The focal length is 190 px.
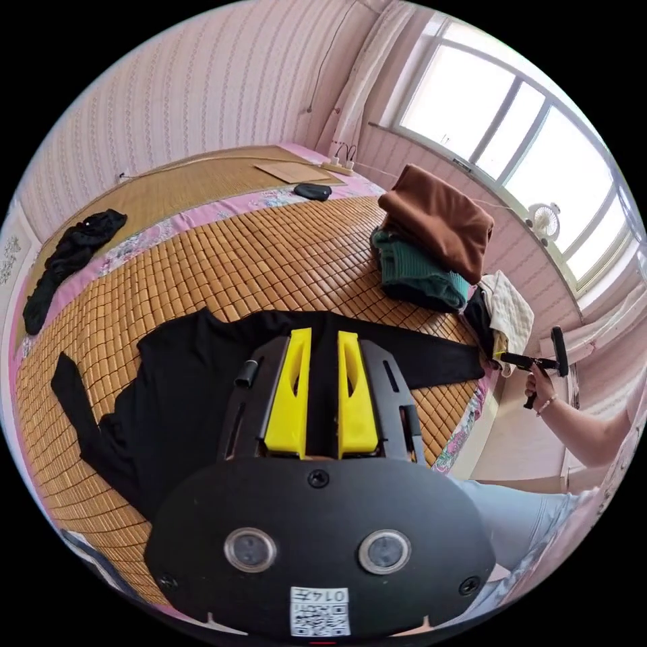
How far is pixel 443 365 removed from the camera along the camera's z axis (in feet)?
1.40

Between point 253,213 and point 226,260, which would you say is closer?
point 226,260

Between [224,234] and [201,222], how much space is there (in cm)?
13.4

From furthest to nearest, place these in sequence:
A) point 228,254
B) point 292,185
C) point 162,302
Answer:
point 292,185 → point 228,254 → point 162,302

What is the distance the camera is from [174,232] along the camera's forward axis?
0.44m

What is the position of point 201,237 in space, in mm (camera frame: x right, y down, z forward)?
(-356, -265, 434)

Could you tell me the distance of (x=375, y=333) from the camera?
1.380 feet

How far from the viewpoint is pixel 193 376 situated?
28.9 cm

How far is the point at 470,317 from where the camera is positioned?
48.8 centimetres

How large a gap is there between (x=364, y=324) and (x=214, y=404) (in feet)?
1.13

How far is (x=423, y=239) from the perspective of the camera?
374 mm

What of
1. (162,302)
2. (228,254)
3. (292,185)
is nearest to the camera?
(162,302)

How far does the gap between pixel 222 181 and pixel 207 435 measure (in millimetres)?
1000

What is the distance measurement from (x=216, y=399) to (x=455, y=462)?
0.54m

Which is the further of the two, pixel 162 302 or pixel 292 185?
pixel 292 185

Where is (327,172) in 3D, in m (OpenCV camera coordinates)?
(0.009, -0.960, 0.921)

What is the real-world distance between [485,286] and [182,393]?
875 millimetres

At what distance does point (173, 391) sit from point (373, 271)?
1.831 ft

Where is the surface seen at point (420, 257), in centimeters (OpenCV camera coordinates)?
(22.3, -17.3, 39.6)

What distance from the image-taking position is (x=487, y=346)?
1.537 ft

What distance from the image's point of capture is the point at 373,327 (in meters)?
0.43

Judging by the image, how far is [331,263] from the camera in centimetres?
49.4

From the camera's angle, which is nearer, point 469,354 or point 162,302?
point 162,302
